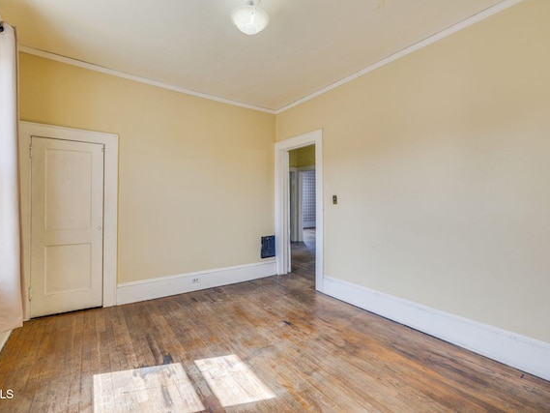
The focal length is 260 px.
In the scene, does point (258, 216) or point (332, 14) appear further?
point (258, 216)

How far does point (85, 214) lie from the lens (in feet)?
9.64

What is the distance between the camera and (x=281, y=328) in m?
2.63

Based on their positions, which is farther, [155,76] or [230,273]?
[230,273]

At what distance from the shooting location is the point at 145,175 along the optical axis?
3.30 metres

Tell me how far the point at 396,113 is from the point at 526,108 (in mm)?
1020

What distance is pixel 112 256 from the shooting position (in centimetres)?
307

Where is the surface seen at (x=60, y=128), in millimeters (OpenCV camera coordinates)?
(-2332, -851, 2784)

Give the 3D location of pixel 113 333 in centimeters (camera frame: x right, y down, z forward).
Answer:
(-156, 122, 248)

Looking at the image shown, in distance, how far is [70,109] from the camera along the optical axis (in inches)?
112

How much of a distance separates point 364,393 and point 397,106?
2608 millimetres

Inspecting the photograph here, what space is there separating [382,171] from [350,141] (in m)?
0.60

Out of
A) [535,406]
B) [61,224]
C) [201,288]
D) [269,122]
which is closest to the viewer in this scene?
[535,406]

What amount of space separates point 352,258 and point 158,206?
102 inches

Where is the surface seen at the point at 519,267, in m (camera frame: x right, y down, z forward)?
(1.88, 0.47, 2.02)

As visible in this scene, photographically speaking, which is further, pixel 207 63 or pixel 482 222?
pixel 207 63

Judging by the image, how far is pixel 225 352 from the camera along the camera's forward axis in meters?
2.20

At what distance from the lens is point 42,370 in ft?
6.28

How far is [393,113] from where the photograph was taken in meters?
2.79

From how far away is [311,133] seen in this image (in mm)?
3777

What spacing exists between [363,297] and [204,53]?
3.26 meters

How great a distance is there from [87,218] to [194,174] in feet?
4.50

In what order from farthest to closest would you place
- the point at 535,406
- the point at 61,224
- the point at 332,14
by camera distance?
1. the point at 61,224
2. the point at 332,14
3. the point at 535,406
